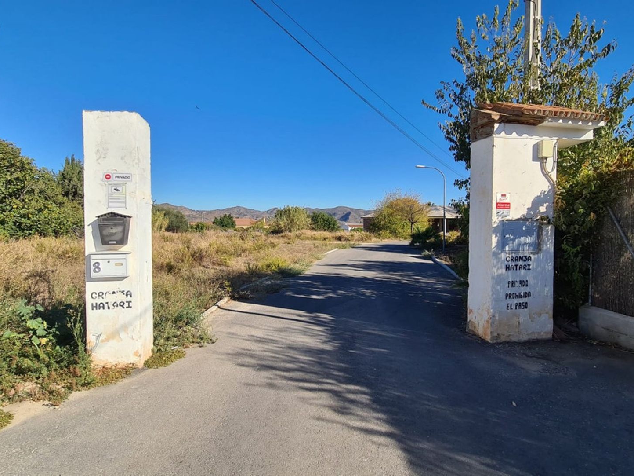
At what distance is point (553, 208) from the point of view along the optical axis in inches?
221

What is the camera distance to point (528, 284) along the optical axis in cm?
556

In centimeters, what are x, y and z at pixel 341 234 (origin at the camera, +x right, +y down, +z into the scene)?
(350, -43, 5214)

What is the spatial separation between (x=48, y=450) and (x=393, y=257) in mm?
21136

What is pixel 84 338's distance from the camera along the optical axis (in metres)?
4.82

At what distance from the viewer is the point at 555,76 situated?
7397 mm

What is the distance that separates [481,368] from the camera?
182 inches

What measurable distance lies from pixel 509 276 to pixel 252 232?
31.9 meters

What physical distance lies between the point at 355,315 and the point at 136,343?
4.14m

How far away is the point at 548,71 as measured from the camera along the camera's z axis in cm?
743

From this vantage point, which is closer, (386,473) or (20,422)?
(386,473)

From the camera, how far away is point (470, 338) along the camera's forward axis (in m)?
5.83

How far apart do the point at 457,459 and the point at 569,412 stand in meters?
1.52

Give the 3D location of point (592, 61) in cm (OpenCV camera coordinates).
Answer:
(556, -354, 730)

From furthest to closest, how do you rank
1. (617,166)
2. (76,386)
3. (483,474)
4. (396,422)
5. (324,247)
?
(324,247), (617,166), (76,386), (396,422), (483,474)

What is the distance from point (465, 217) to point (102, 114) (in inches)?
266

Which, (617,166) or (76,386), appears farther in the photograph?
(617,166)

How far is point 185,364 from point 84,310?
1.84 meters

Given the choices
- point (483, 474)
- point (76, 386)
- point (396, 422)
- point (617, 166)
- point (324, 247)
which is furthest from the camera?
point (324, 247)

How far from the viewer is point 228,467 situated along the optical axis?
2755mm

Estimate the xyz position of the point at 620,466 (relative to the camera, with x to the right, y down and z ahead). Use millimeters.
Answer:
(2228, 1678, 2645)

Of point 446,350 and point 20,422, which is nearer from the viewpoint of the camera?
point 20,422

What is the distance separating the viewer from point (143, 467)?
2804mm
